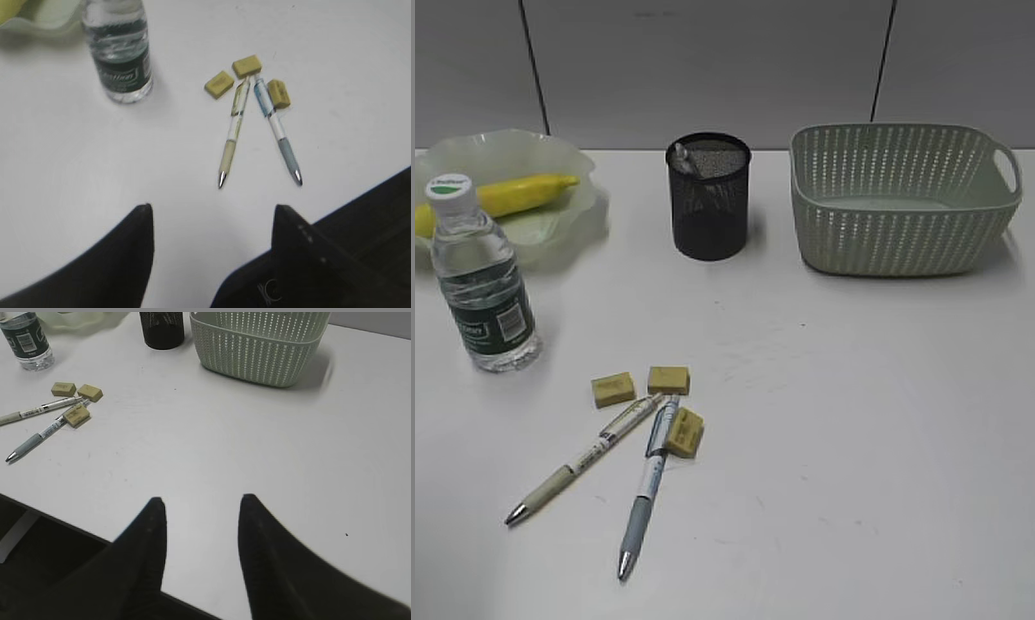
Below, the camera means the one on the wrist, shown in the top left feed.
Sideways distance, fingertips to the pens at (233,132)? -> Something like 1.1 in to the right.
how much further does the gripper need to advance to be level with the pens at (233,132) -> Around 9.6 in to go.
